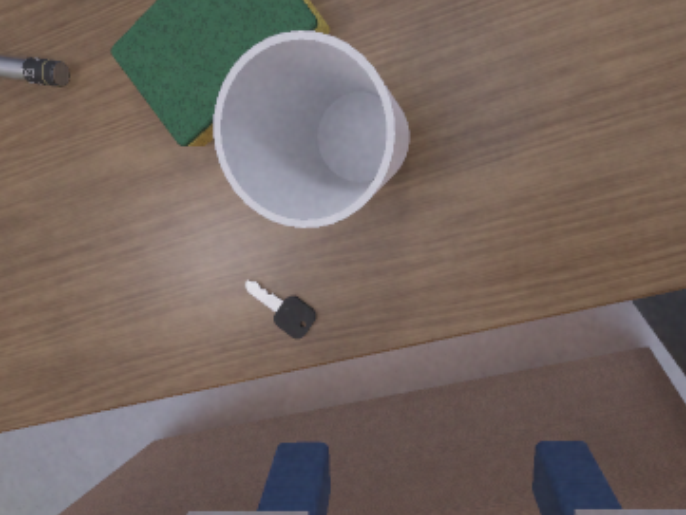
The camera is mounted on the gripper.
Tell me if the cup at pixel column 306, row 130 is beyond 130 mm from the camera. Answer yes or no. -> Yes.
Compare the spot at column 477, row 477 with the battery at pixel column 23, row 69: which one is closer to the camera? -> battery at pixel column 23, row 69
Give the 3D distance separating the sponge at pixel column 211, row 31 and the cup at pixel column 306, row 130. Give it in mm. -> 67
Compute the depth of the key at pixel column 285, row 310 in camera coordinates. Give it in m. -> 0.345
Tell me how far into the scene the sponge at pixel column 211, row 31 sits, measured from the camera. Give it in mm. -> 307
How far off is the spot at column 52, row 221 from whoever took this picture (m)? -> 0.384
